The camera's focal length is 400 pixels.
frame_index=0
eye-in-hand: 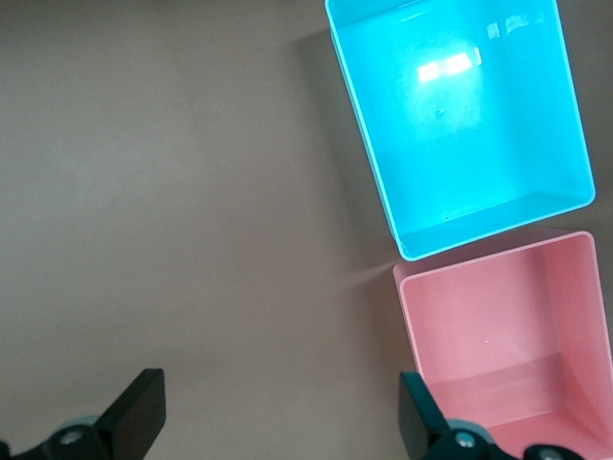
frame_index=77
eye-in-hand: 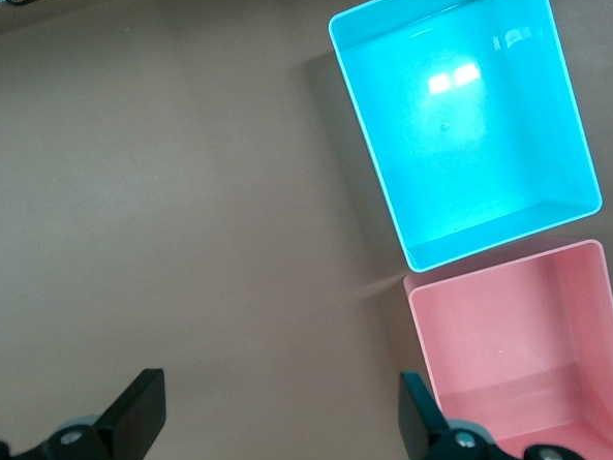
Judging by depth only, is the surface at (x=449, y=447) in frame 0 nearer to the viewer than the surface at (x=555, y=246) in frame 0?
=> yes
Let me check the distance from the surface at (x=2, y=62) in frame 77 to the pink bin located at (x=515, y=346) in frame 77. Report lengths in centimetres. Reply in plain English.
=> Around 86.3 cm, point to point.
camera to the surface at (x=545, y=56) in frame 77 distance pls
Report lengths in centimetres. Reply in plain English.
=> That's 46.7 cm.
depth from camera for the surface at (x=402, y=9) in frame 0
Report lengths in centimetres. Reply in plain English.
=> Depth: 52.9 cm.
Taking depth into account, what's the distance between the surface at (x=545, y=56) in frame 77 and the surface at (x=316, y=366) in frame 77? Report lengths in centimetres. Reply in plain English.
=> About 51.2 cm apart.
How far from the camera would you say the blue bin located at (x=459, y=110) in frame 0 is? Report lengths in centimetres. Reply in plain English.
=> Close to 54.7 cm.
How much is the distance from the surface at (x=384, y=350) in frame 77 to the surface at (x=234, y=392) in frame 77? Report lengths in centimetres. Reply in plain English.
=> About 24.1 cm.
